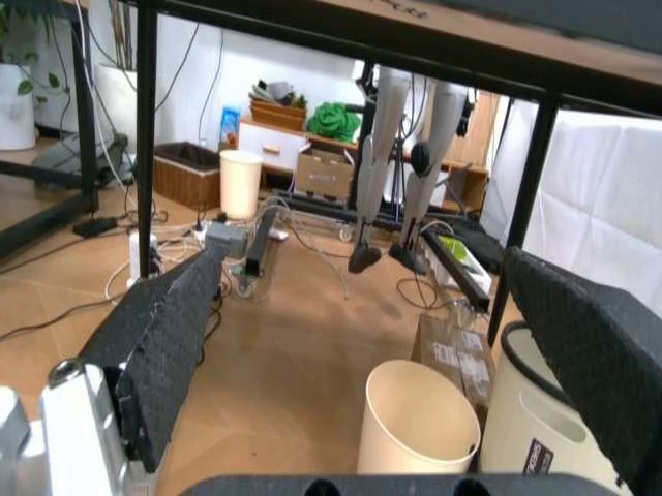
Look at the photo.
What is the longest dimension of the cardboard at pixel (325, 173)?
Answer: 344 millimetres.
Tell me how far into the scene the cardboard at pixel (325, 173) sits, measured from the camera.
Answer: 2124 millimetres.
